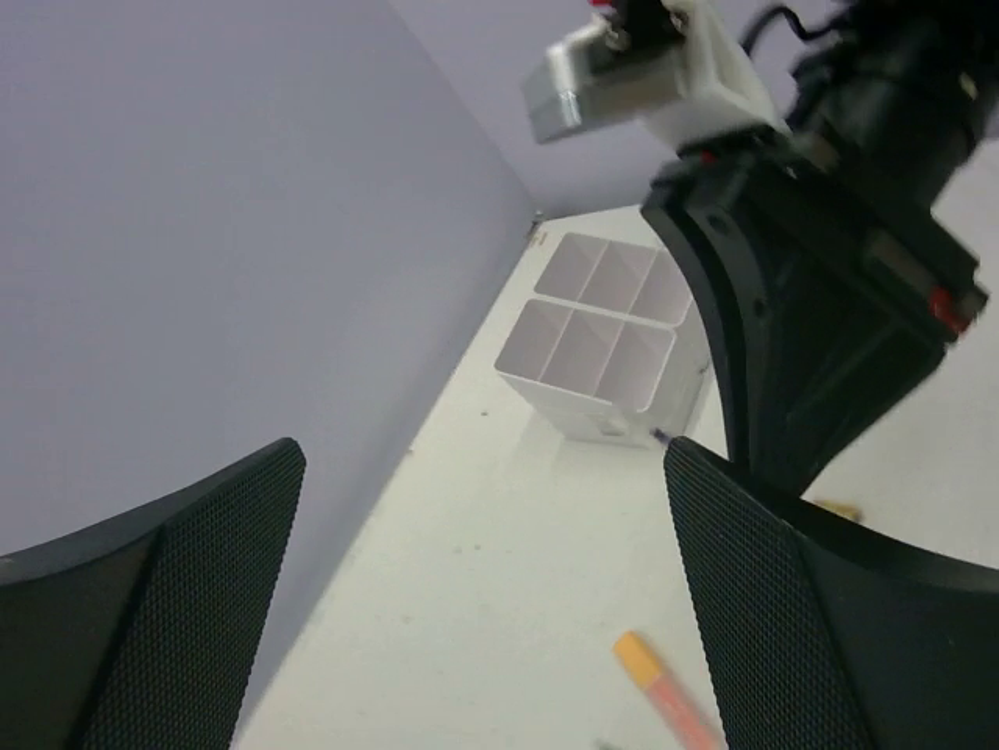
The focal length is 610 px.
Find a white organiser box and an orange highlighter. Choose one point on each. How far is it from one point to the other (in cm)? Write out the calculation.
White organiser box: at (604, 350), depth ≈ 62.9 cm
Orange highlighter: at (632, 652), depth ≈ 47.3 cm
Difference across the image ≈ 24.2 cm
Depth difference = 62.9 − 47.3 = 15.6 cm
Total distance = √(difference across the image² + depth difference²) = √(24.2² + 15.6²) = 28.8 cm
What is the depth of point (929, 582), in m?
0.065
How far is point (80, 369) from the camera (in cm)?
59.8
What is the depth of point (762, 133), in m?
0.172
